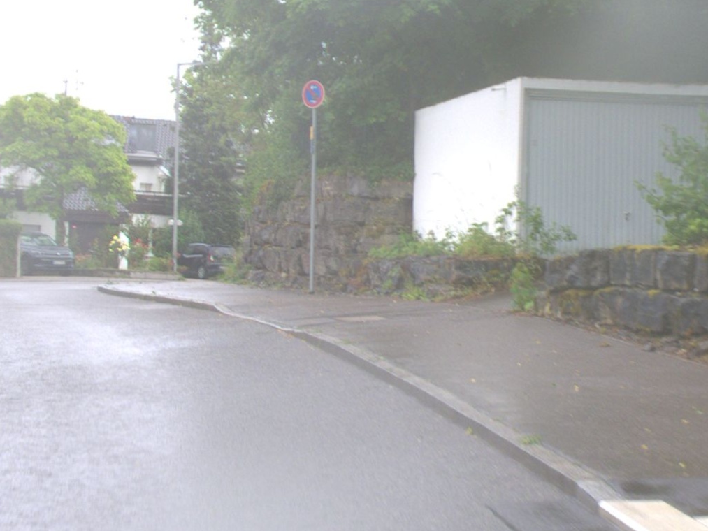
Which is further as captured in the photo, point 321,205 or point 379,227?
point 321,205

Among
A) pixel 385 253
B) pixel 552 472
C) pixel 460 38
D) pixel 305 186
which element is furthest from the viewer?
pixel 460 38

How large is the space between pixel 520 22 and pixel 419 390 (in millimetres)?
22013

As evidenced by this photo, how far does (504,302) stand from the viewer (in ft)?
80.6

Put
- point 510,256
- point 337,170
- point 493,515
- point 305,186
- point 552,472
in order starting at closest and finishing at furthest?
point 493,515 < point 552,472 < point 510,256 < point 337,170 < point 305,186

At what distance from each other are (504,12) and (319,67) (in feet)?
12.0

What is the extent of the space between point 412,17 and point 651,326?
21.6 meters

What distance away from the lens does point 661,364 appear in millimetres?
17005

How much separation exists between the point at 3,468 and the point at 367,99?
81.6ft

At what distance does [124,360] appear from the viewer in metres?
18.9

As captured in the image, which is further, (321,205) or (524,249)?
(321,205)

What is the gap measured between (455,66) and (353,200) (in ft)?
8.73

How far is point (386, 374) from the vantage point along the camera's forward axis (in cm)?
1748

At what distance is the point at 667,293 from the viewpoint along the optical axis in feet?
66.3

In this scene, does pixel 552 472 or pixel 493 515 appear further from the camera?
pixel 552 472

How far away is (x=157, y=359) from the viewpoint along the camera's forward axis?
18.9 meters

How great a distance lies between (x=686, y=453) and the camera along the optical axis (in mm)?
11764

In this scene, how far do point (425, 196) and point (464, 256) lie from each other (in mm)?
6951

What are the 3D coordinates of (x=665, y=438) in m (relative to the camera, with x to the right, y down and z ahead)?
(1.63, 0.90, 12.50)

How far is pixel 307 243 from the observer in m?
41.1

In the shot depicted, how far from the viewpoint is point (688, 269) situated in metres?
19.9

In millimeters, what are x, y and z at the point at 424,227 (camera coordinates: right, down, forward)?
(1050, -568, 35666)

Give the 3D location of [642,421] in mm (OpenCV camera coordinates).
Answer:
(1628, 874, 13490)
